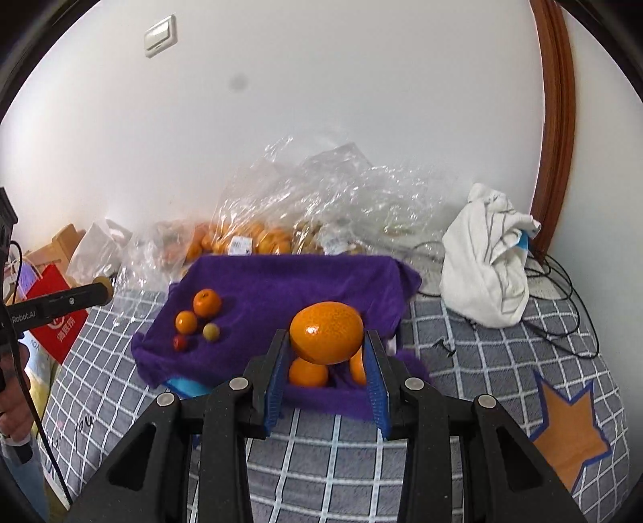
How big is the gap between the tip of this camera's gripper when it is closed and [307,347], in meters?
0.024

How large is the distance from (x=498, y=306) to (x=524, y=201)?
35.9 cm

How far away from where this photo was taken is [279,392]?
86mm

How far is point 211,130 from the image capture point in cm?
39.9

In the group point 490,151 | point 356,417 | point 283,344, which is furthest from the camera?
point 490,151

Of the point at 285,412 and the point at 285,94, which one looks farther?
the point at 285,94

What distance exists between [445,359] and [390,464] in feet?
0.426

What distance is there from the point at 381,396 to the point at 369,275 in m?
0.270

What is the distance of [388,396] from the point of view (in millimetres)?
74

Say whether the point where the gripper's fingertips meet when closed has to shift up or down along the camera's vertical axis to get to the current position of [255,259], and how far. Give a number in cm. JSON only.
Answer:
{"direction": "up", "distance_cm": 5.9}

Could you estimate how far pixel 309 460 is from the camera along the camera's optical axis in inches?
7.26

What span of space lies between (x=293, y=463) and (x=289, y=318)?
0.600 feet

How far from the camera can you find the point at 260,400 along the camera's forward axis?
7.2 centimetres

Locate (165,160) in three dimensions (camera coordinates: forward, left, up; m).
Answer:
(0.439, 0.370, 0.260)

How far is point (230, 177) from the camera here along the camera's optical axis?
46.2 centimetres

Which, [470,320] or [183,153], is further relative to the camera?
[183,153]

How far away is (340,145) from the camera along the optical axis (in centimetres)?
40.9

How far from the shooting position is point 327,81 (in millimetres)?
335

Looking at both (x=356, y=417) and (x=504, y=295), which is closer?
(x=356, y=417)

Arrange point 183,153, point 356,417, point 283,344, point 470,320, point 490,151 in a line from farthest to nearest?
1. point 183,153
2. point 490,151
3. point 470,320
4. point 356,417
5. point 283,344

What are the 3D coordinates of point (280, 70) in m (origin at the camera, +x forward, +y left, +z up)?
(0.323, 0.081, 0.360)

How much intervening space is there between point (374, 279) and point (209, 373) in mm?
242

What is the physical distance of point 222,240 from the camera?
17.84 inches

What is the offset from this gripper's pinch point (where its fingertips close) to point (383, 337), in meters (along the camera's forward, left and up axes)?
(0.135, -0.063, -0.034)

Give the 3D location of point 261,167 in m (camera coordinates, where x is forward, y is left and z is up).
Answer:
(0.418, 0.120, 0.197)

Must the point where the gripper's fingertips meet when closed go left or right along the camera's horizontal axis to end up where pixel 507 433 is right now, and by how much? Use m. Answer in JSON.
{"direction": "right", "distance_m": 0.053}

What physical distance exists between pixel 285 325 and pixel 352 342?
0.705 feet
